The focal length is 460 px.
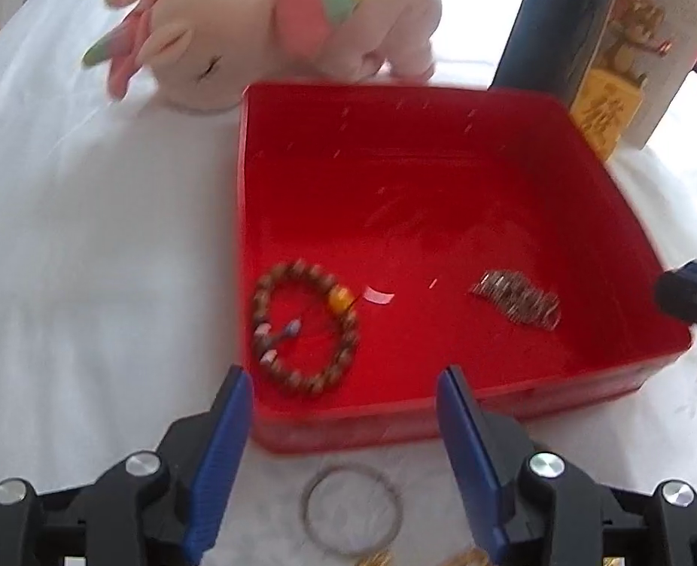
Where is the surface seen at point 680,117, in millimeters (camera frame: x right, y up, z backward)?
(488, 238, -517)

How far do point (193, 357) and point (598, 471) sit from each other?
0.251 meters

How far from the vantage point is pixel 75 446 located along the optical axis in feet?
0.692

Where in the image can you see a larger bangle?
(352, 504)

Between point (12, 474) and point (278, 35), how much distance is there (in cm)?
34.3

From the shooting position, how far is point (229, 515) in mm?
206

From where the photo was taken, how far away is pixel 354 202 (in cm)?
32.8

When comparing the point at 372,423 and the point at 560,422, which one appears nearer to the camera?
the point at 372,423

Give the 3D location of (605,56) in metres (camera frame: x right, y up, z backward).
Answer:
(0.243, 0.211, -0.348)

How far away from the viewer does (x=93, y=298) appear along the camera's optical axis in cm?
26.1

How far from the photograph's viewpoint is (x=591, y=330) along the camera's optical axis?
0.292 m

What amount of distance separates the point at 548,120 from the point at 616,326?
174mm

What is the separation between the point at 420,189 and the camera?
34.5cm

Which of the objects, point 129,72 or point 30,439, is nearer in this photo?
point 30,439

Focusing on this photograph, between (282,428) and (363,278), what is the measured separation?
13.2 cm

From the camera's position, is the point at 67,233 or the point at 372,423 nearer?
the point at 372,423

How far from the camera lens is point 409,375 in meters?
0.261

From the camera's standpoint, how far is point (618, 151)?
425mm
